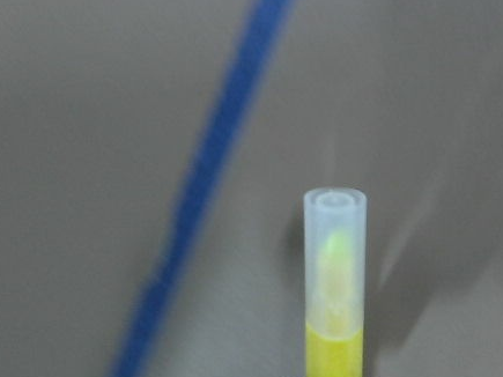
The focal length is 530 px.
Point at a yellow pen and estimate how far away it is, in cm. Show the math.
Position in the image: (335, 212)
Opposite edges: (305, 296), (363, 296)
Apparent span = 363 - 305 = 58 px
Actual span ≈ 1.6 cm
Depth = focal length × actual span / apparent span = 530 × 1.6 / 58 = 14.6 cm
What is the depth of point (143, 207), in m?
0.172
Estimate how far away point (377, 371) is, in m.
0.177
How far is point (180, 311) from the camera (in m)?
0.179
